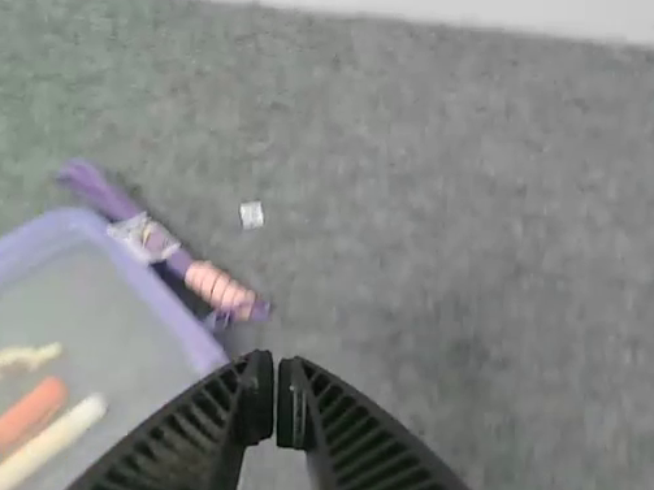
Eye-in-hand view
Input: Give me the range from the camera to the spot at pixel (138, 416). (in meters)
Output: 0.290 m.
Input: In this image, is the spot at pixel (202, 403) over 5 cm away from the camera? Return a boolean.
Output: True
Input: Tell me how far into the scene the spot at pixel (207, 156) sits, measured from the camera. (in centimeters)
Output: 37.2 cm.
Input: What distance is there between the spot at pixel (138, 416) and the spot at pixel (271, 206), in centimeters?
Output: 14.3 cm.
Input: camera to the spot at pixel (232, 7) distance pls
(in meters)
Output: 0.444 m.
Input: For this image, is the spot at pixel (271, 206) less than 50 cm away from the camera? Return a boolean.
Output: True
